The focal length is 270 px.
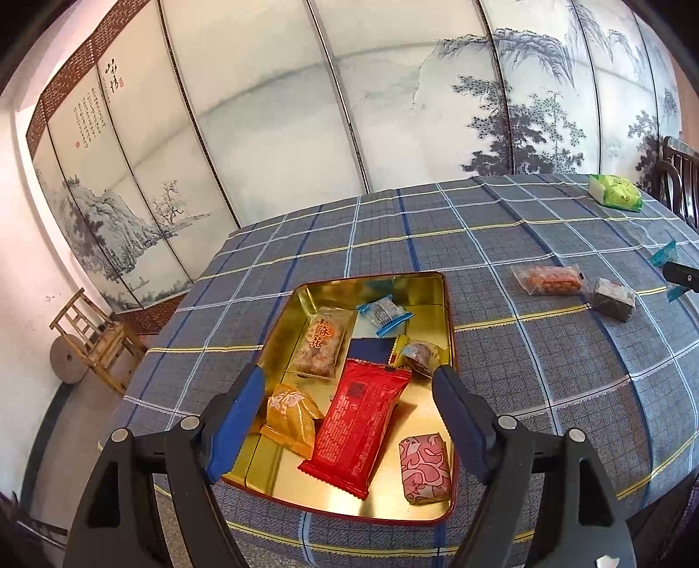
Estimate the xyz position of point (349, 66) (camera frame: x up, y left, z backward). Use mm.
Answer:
(664, -5, -562)

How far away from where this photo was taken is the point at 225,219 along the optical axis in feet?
3.064

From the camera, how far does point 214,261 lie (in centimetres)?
62.4

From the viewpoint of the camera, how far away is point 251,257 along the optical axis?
0.562 m

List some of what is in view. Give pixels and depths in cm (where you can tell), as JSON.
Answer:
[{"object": "gold-lined red toffee tin", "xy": [446, 306]}, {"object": "wooden chair", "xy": [94, 341]}, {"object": "small dark wrapped snack", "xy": [614, 297]}, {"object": "red packet", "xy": [356, 426], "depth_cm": 19.5}]

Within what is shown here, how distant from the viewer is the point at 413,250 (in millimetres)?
410

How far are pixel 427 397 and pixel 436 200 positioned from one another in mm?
459

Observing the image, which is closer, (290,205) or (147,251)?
(290,205)

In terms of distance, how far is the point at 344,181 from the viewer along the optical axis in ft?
2.642

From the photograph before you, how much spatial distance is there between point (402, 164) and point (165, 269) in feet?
4.055

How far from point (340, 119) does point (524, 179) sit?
552 millimetres

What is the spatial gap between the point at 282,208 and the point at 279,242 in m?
0.364

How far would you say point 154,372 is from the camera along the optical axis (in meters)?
0.345

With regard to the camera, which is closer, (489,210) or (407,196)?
(489,210)

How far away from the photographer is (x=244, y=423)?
0.082 m

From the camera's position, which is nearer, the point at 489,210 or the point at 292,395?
the point at 292,395

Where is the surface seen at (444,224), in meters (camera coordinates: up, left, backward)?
(0.131, -0.175, -0.452)

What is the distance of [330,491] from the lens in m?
0.175
